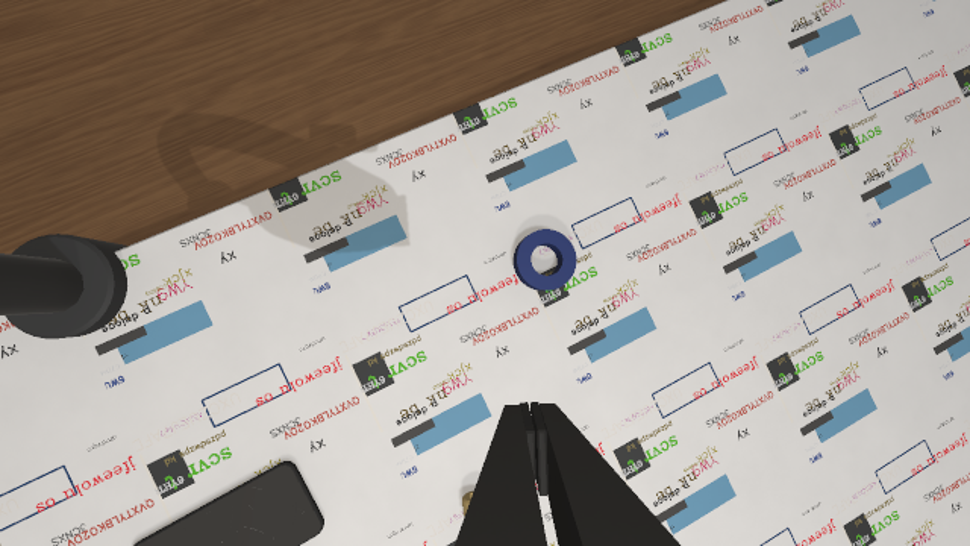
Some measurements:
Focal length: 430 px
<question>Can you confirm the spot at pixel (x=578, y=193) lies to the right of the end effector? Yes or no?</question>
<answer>yes</answer>
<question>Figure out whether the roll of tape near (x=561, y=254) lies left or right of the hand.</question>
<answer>Looks like right.</answer>
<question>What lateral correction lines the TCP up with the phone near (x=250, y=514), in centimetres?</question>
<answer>22.3 cm to the left, more or less.</answer>
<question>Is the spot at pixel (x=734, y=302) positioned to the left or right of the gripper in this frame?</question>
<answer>Right, as far as I can tell.</answer>
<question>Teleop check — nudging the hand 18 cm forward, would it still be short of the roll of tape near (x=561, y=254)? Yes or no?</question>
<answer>yes</answer>
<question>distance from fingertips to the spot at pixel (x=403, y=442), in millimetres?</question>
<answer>It measures 327 mm.</answer>
